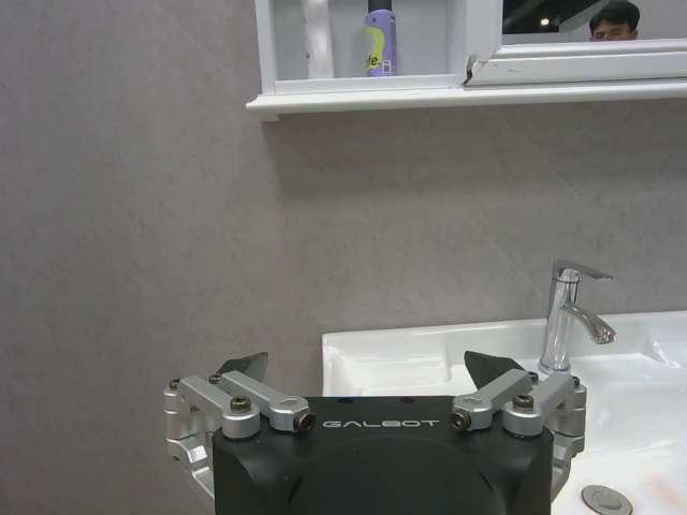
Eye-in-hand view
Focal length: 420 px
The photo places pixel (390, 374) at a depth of 70 cm.
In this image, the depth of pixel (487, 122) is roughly 68 cm.
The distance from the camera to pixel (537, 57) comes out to 55 cm.
